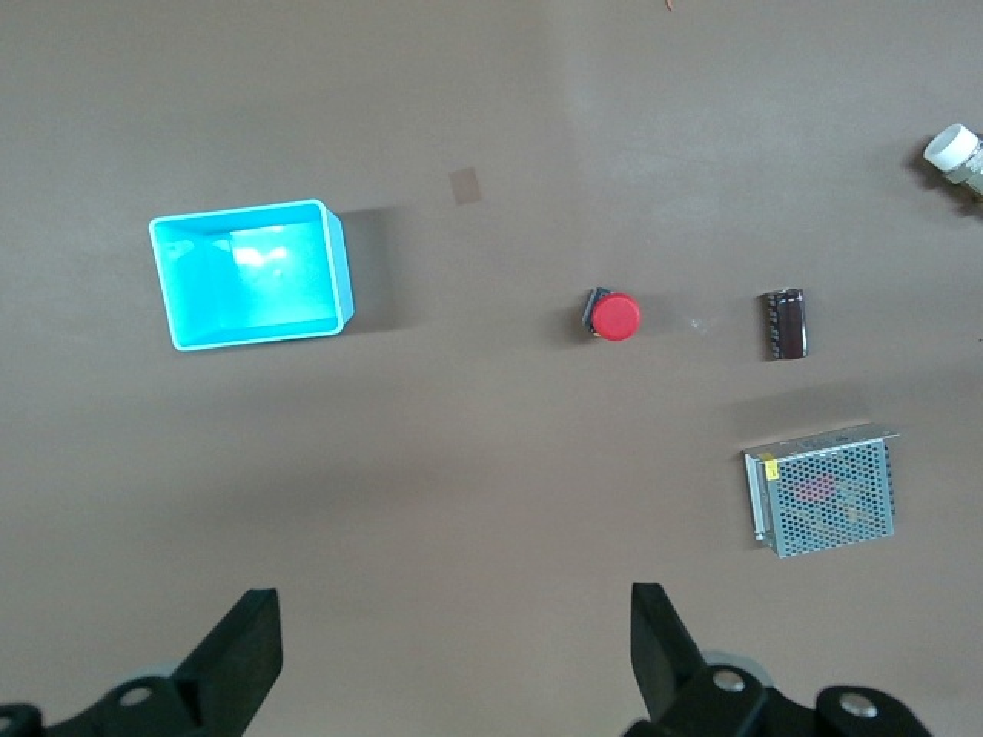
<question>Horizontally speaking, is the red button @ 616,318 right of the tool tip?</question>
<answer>Yes</answer>
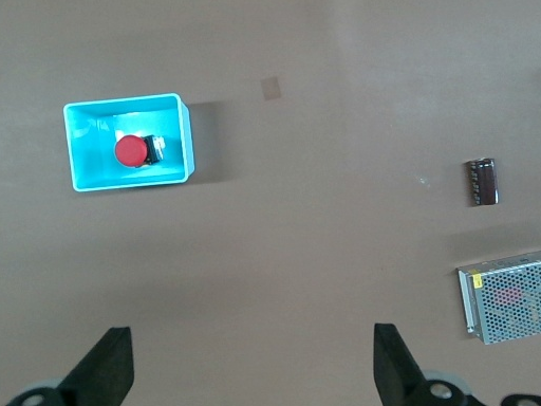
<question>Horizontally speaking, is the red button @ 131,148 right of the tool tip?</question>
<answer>No</answer>
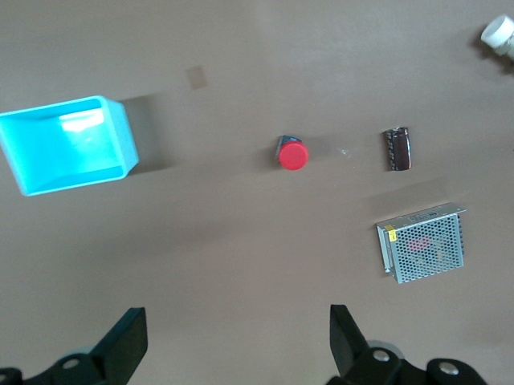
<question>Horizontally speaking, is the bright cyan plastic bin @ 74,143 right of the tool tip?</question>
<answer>No</answer>
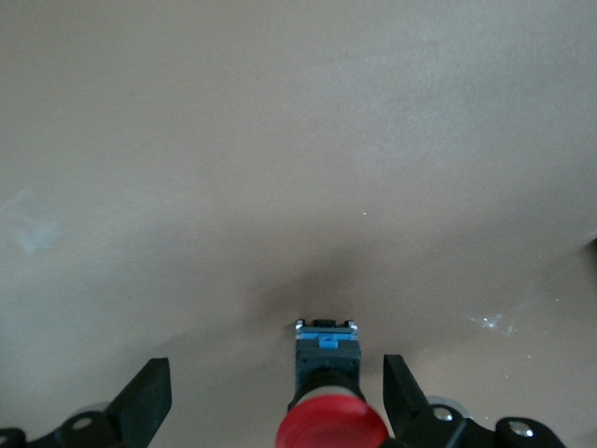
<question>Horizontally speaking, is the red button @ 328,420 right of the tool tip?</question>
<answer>Yes</answer>
